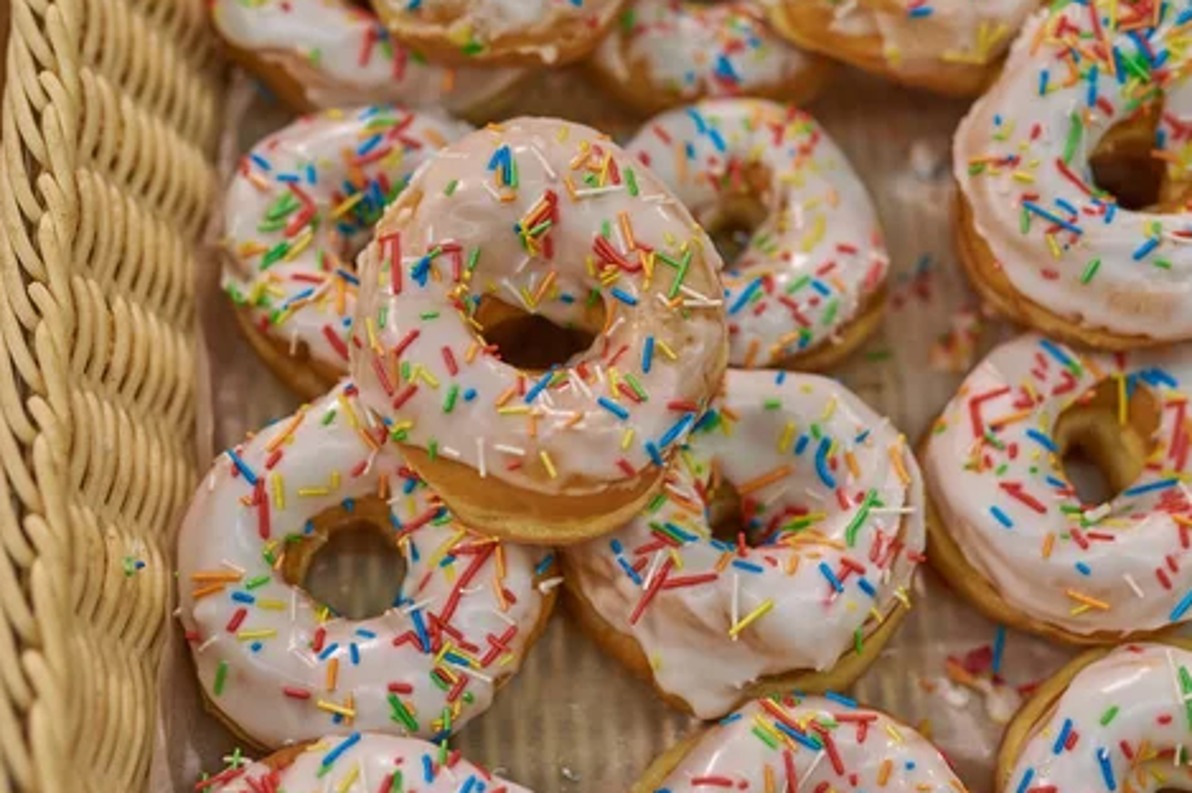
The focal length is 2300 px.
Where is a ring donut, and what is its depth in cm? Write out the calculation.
Location: (560, 275)
Edge pixels: (519, 123), (560, 540)
Span in pixels = √((560 - 519)² + (540 - 123)²) = 419 px
Actual span ≈ 9.0 cm
Distance = focal length · actual span / span in pixels = 2300 · 9.0 / 419 = 49.4 cm
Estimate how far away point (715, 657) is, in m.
0.513
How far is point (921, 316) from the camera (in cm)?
59.4
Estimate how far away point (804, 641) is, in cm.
51.2
